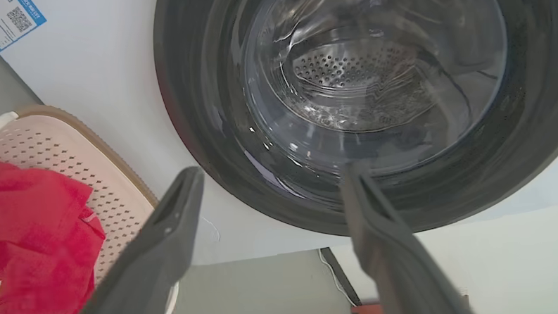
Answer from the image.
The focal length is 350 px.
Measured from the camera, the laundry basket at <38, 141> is 44.4 centimeters away.
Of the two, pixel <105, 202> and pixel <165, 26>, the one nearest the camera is pixel <165, 26>.
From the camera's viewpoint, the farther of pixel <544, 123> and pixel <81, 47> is pixel <81, 47>.
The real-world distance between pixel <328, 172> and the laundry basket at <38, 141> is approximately 39.8 centimeters.
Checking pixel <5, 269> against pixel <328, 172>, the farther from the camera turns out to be pixel <328, 172>.
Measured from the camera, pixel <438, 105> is 44.5 centimeters away.
